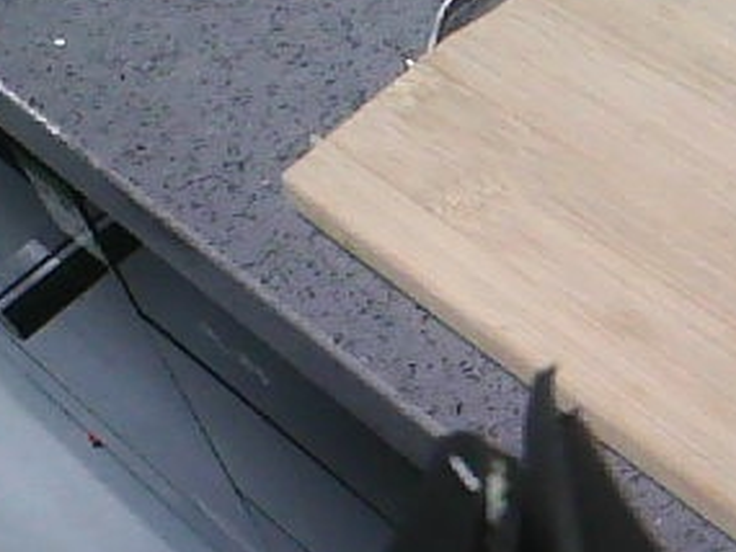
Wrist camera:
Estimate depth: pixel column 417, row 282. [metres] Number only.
0.380
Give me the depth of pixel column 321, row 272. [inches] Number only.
15.8
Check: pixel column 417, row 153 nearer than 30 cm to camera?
no
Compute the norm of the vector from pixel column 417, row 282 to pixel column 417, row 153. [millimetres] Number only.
47
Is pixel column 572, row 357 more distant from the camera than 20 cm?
yes
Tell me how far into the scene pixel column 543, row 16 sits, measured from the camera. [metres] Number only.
0.430
